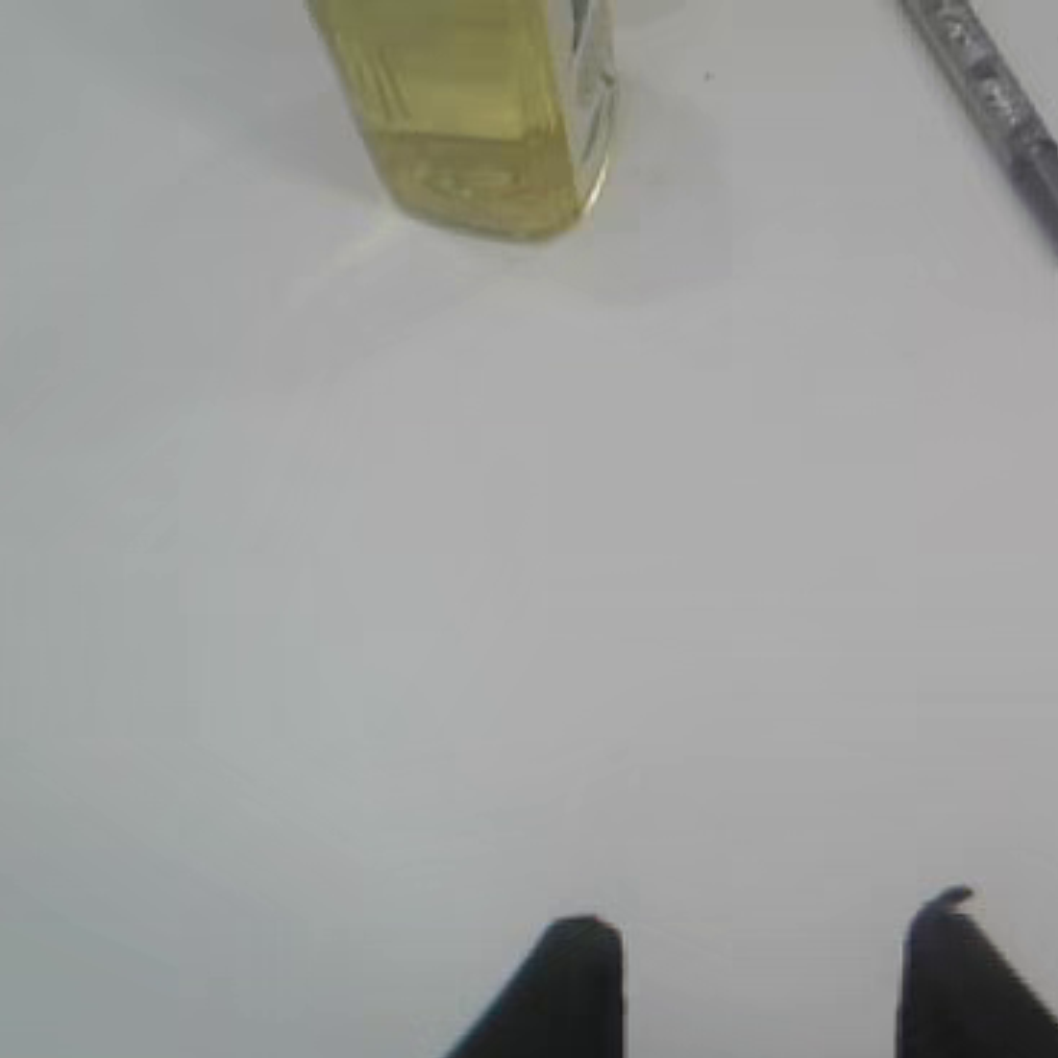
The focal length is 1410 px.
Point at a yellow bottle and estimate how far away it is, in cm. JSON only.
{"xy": [468, 99], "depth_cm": 32.8}
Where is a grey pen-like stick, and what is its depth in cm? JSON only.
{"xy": [1007, 131], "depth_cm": 38.5}
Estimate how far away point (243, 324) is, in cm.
37.9
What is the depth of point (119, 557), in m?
0.364
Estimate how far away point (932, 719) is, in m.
0.361
